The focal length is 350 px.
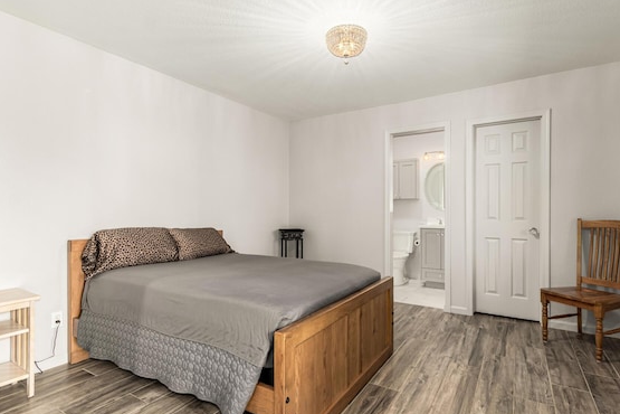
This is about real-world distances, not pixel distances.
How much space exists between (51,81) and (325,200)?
3.09 metres

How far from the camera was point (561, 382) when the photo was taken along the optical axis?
2.21 metres

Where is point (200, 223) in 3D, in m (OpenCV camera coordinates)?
(-1.17, 0.18, 3.72)

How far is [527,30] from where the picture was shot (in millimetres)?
2477

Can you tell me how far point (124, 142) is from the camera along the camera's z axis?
9.99 ft

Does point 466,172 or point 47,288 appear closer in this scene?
point 47,288

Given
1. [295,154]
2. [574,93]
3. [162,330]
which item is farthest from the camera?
[295,154]

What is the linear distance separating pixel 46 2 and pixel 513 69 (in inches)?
145

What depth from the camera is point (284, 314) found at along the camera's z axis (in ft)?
5.37

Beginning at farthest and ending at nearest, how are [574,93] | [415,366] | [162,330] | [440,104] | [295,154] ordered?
[295,154], [440,104], [574,93], [415,366], [162,330]

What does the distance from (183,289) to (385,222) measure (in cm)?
275

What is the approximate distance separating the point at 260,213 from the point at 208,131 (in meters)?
1.24

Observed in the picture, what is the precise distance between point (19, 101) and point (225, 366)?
2.29 meters

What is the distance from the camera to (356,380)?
6.88 feet

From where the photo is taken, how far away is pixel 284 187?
16.3 feet

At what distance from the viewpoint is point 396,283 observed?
198 inches

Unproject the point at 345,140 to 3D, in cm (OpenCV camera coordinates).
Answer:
(47, -87, 456)

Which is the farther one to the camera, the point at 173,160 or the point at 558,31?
the point at 173,160

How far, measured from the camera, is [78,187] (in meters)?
2.72

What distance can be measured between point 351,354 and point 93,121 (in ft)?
8.68

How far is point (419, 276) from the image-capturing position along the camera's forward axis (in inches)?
212

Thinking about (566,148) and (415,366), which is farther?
(566,148)

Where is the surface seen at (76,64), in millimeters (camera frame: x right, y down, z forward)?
(-1803, -1099, 2731)
